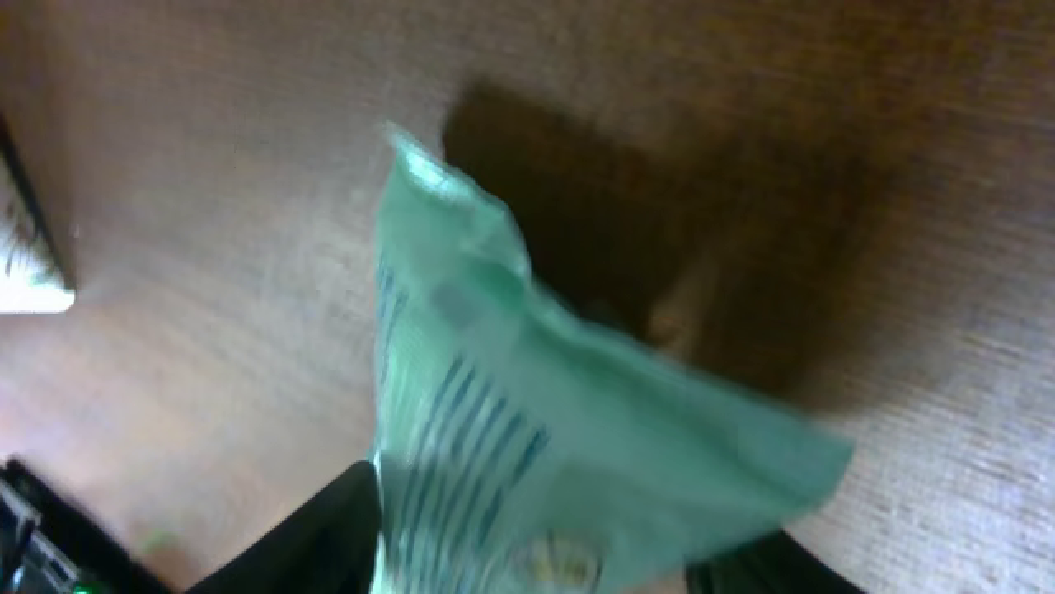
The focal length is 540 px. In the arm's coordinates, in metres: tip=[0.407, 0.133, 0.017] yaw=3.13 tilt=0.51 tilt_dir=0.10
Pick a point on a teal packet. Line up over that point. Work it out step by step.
Teal packet: at (584, 464)
Going straight down, the gripper lands at: (521, 491)
Gap right in the image ≈ 0.015 m
Gap up in the image ≈ 0.021 m
Image right, in the arm's axes = (cos(yaw), sin(yaw)) = (cos(3.13), sin(3.13)) = (-1.000, 0.012)
Image up, in the arm's axes = (-sin(yaw), cos(yaw)) = (-0.012, -1.000)
Move = gap right * image right + gap up * image up = 0.015 * (-1.000, 0.012) + 0.021 * (-0.012, -1.000) = (-0.015, -0.021) m
Goal = tip + move = (0.407, 0.133) + (-0.015, -0.021) = (0.392, 0.112) m
Length of the move = sqrt((-0.015)^2 + (-0.021)^2) = 0.026 m
Lined up already (within 0.02 m)? 0.026 >= 0.02, so no
